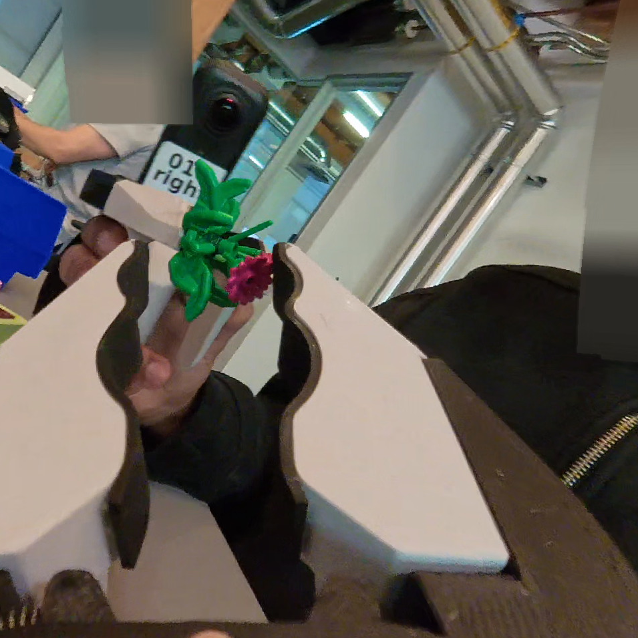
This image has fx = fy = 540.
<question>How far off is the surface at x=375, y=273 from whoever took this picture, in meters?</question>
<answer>~3.552 m</answer>
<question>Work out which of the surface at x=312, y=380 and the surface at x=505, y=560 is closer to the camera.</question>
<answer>the surface at x=505, y=560</answer>
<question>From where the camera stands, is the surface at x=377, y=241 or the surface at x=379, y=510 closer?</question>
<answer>the surface at x=379, y=510</answer>
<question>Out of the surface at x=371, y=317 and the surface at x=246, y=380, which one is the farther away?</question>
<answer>the surface at x=246, y=380</answer>
